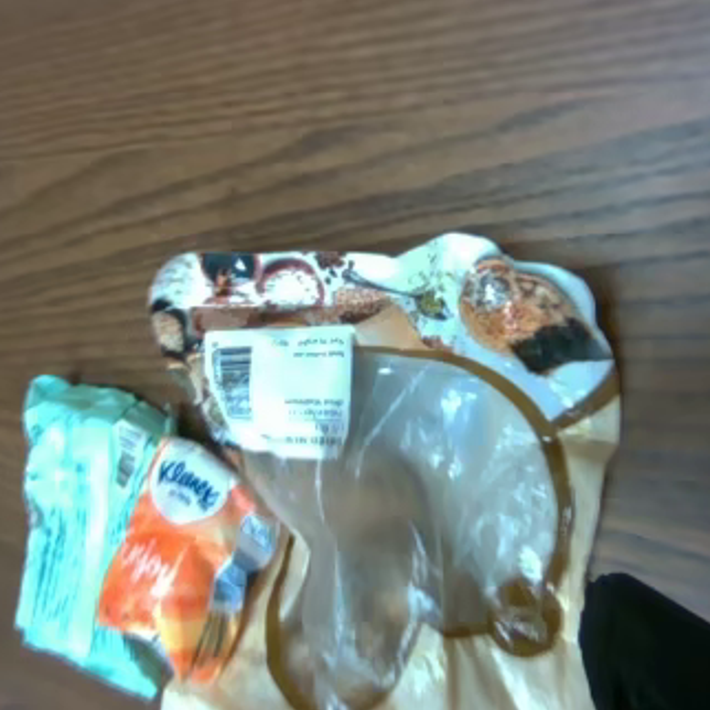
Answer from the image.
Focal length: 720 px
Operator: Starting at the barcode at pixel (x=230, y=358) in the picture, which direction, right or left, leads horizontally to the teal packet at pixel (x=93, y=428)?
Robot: Left
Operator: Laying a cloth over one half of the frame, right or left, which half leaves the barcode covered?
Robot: Left
